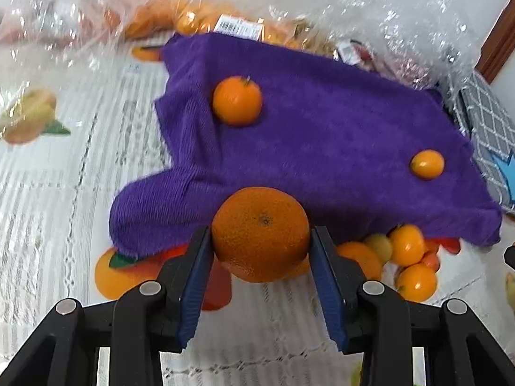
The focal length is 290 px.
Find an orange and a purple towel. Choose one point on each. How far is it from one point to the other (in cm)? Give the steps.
Orange: at (259, 228), depth ≈ 10.6 cm
Purple towel: at (337, 133), depth ≈ 28.7 cm
Offset across the image ≈ 9.5 cm
Depth offset = 28.7 − 10.6 = 18.1 cm
Total distance = √(offset across the image² + depth offset²) = √(9.5² + 18.1²) = 20.4 cm
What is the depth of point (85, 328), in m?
0.060
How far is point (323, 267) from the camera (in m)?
0.091
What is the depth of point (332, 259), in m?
0.091
